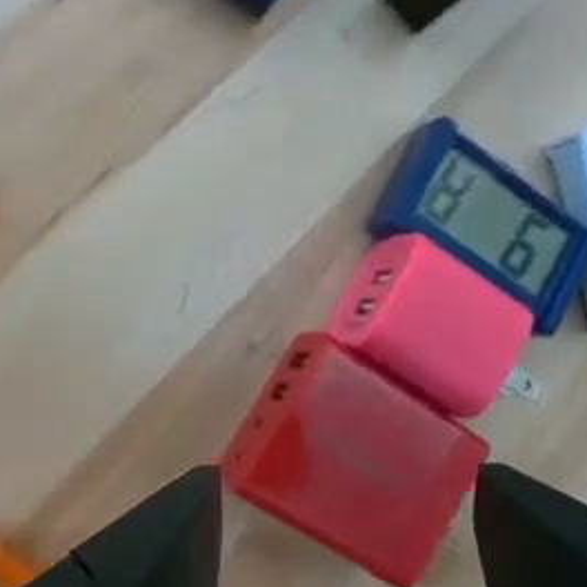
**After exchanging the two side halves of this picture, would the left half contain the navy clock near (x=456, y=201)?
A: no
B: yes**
B

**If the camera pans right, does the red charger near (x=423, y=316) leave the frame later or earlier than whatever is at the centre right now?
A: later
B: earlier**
A

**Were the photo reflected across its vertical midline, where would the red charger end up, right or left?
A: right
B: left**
B

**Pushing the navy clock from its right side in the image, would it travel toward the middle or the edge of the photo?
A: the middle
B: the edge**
A

